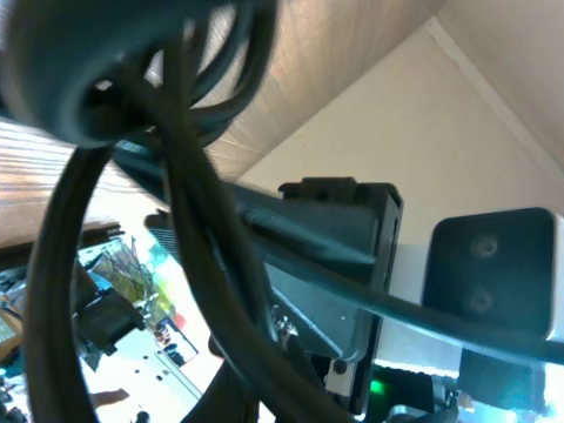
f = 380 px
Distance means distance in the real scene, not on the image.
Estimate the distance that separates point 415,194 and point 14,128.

0.831 m

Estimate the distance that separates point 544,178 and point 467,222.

0.930 m

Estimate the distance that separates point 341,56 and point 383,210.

0.582 m

